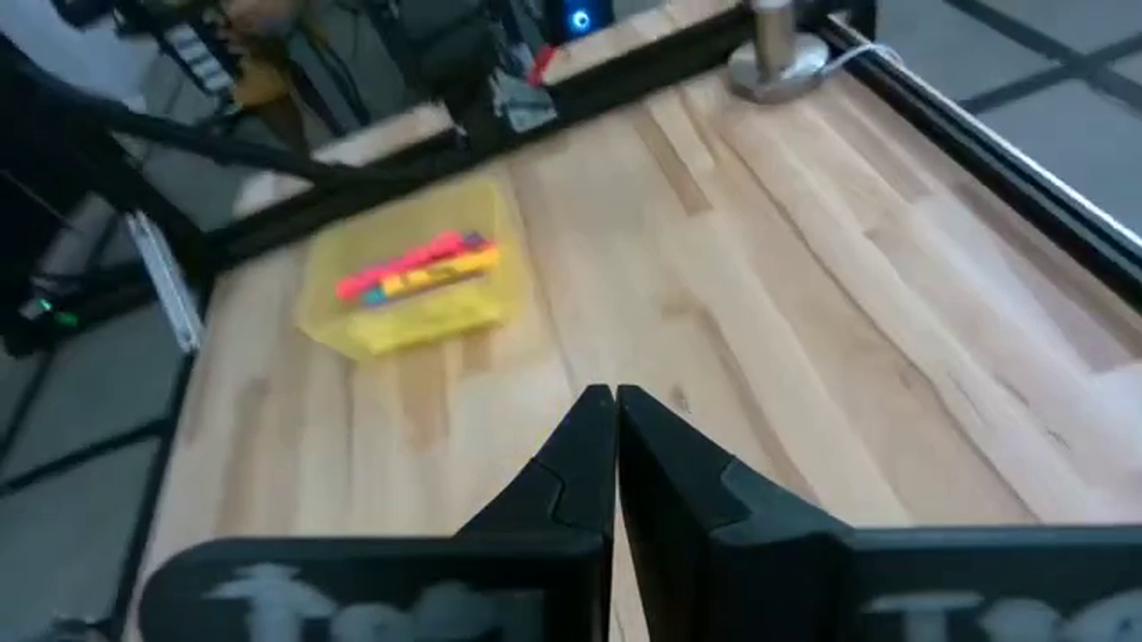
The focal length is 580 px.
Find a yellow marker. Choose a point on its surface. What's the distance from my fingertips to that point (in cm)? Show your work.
Where the fingertips would meet: pixel (624, 416), depth ≈ 10.9 cm
Yellow marker: pixel (461, 266), depth ≈ 52.2 cm
Ahead = object depth − fingertip depth = 52.2 − 10.9 = 41.3 cm
Right of the fingertips ≈ -10.6 cm
Down from the fingertips ≈ -6.4 cm
Straight-line distance = √(ahead² + right² + down²) = √(41.3² + (-10.6)² + (-6.4)²) = 43.1 cm
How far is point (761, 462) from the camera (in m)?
0.364
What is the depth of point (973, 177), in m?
0.445
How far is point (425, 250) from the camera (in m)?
0.541
